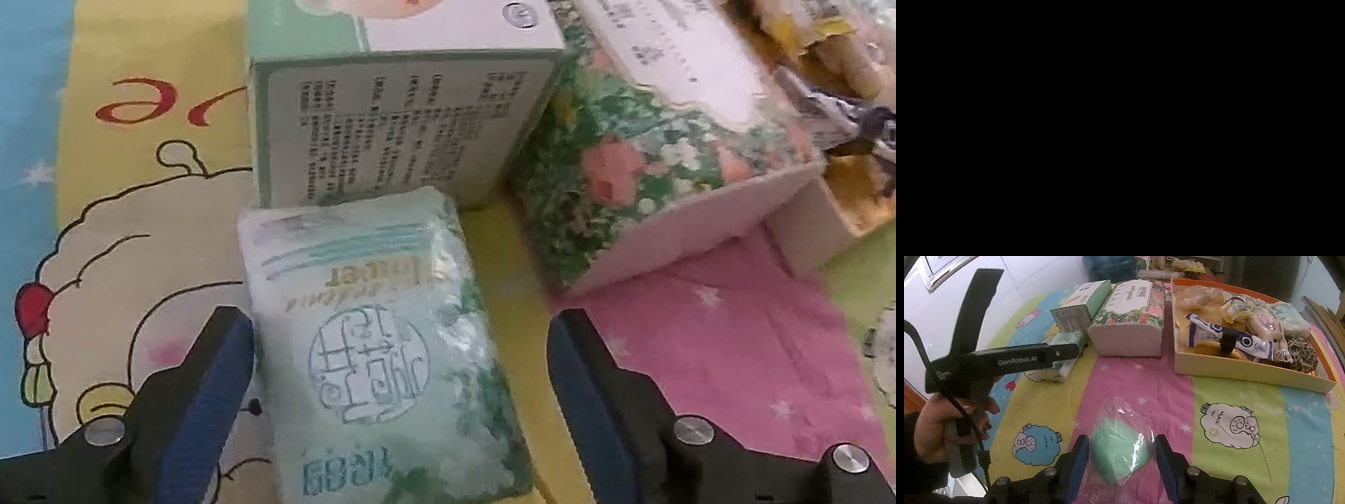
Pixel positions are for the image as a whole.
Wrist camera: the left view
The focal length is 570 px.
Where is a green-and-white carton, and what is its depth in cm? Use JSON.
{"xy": [394, 28], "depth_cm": 10.8}
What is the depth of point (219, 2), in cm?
19.7
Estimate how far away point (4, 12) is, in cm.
17.6
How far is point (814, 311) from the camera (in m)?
0.17
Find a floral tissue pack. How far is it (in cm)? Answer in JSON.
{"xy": [639, 100], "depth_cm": 12.7}
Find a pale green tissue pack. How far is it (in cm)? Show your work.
Pixel: (383, 365)
Endpoints: (260, 383), (493, 340)
Size in pixels = √((493 − 260)² + (383 − 340)²) = 237 px
Real size ≈ 5.0 cm
Distance from the camera = focal length × real size ÷ size in pixels = 570 × 5.0 ÷ 237 = 12.0 cm
